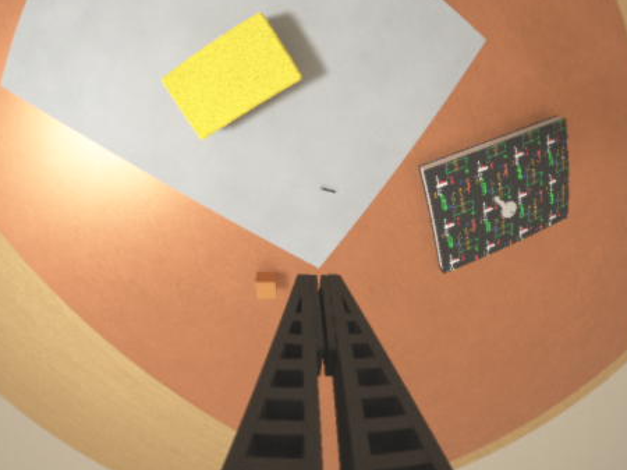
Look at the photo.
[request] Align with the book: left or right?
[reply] right
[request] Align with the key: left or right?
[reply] right
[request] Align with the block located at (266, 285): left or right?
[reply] left
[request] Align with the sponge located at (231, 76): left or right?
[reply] left
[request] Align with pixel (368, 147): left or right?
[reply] right
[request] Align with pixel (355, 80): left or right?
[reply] right
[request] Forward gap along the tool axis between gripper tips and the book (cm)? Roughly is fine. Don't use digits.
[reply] twenty-four centimetres
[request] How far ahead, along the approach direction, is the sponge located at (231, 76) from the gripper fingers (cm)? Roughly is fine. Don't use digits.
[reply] twenty-one centimetres
